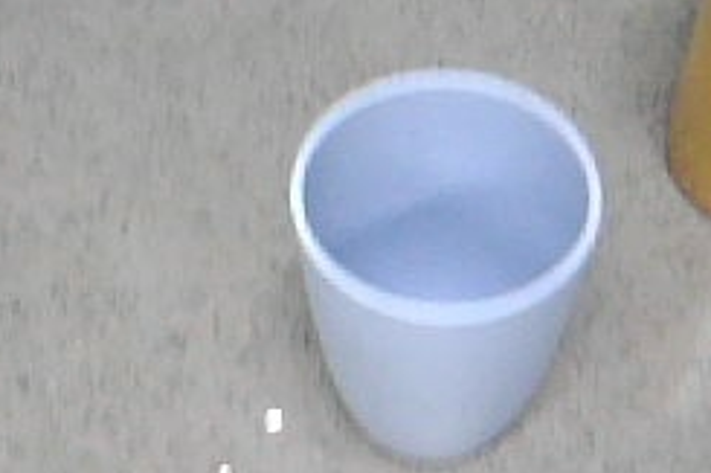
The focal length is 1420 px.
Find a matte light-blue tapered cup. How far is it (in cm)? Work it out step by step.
Pixel: (445, 204)
Endpoints: (419, 70), (495, 436)
Size in the image = sqrt((495 - 419)^2 + (436 - 70)^2) = 374 px
True size: about 10.7 cm
Depth = focal length * true size / size in the image = 1420 * 10.7 / 374 = 40.6 cm
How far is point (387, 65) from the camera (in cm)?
51.9
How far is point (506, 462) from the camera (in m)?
0.44
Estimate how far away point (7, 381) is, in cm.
45.5
